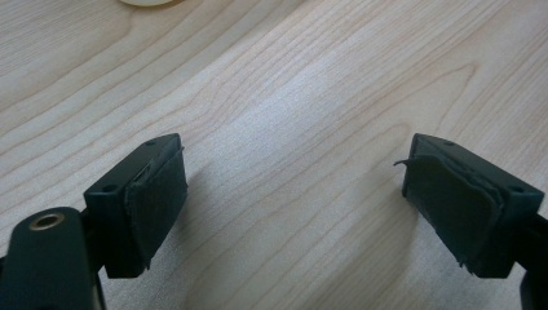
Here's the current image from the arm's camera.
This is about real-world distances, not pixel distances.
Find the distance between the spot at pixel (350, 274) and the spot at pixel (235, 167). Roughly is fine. About 5 cm.
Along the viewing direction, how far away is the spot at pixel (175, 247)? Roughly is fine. Its depth is about 9 cm.
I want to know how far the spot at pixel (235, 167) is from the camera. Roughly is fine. The camera is 11 cm from the spot at pixel (235, 167).
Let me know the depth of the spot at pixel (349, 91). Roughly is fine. About 12 cm.
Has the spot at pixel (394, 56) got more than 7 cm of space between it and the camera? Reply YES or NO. YES
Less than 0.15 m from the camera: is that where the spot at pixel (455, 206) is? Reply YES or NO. YES
